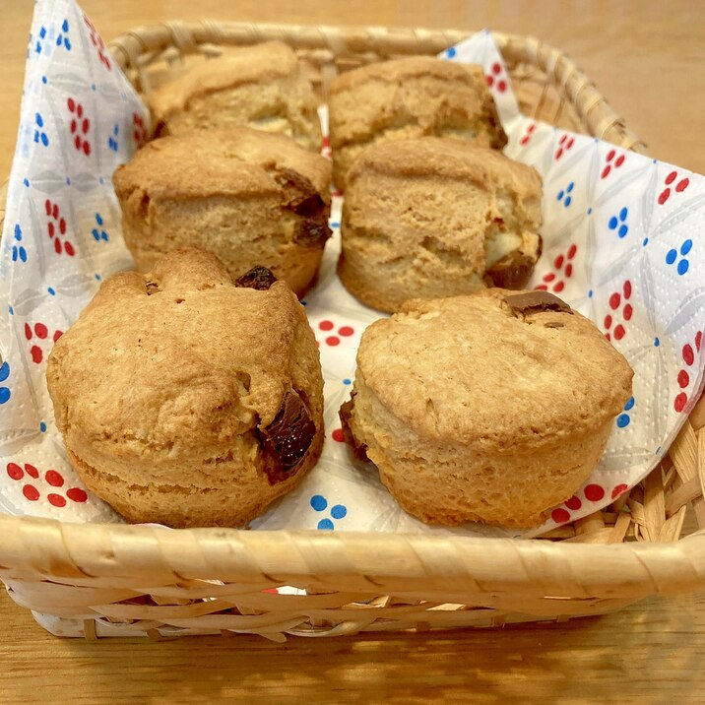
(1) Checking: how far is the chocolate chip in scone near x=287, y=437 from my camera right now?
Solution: Measured from the camera, the chocolate chip in scone near x=287, y=437 is 21.0 cm away.
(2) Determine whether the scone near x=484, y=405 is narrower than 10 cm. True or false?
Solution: True.
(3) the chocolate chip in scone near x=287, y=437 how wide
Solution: The chocolate chip in scone near x=287, y=437 measures 1.1 cm across.
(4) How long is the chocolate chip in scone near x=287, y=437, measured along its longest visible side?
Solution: Measured end to end, the chocolate chip in scone near x=287, y=437 is approximately 1.9 cm.
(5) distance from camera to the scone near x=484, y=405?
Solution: The scone near x=484, y=405 sits 20.4 cm from the camera.
